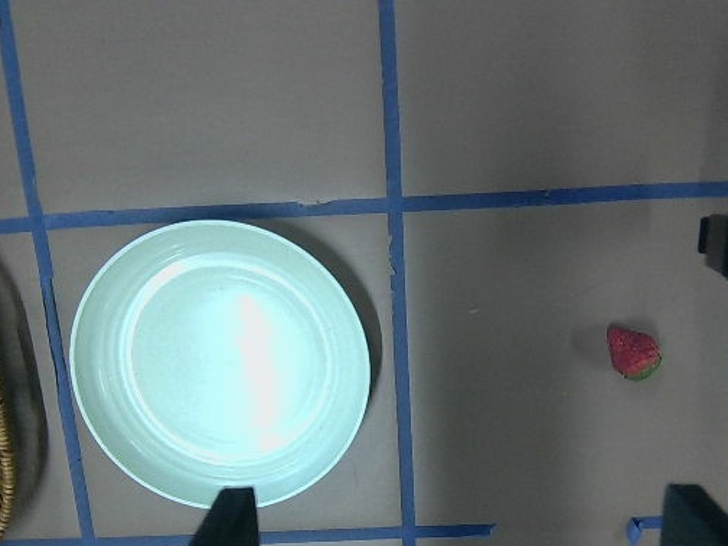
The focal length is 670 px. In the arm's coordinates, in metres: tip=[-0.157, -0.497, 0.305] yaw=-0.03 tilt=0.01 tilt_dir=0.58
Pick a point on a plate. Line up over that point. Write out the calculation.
Plate: pixel (219, 352)
Spot straight below the gripper: (433, 310)
Gap right in the image ≈ -0.144 m
Gap up in the image ≈ -0.025 m
Image right, in the arm's axes = (cos(yaw), sin(yaw)) = (cos(-0.03), sin(-0.03)) = (1.000, -0.030)
Image up, in the arm's axes = (-sin(yaw), cos(yaw)) = (0.030, 1.000)
Move = gap right × image right + gap up × image up = -0.144 × (1.000, -0.030) + (-0.025) × (0.030, 1.000) = (-0.145, -0.021) m
New position = tip + move = (-0.157, -0.497) + (-0.145, -0.021) = (-0.302, -0.518) m
Length of the move = √((-0.145)² + (-0.021)²) = 0.147 m
Lined up before moving (within 0.02 m)? 0.147 ≥ 0.02, so no
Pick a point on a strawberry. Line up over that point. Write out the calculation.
Strawberry: pixel (633, 352)
Spot straight below the gripper: (433, 310)
Gap right in the image ≈ 0.129 m
Gap up in the image ≈ -0.025 m
Image right, in the arm's axes = (cos(yaw), sin(yaw)) = (cos(-0.03), sin(-0.03)) = (1.000, -0.030)
Image up, in the arm's axes = (-sin(yaw), cos(yaw)) = (0.030, 1.000)
Move = gap right × image right + gap up × image up = 0.129 × (1.000, -0.030) + (-0.025) × (0.030, 1.000) = (0.128, -0.029) m
New position = tip + move = (-0.157, -0.497) + (0.128, -0.029) = (-0.029, -0.526) m
Length of the move = √(0.128² + (-0.029)²) = 0.131 m
Lined up before moving (within 0.02 m)? 0.131 ≥ 0.02, so no
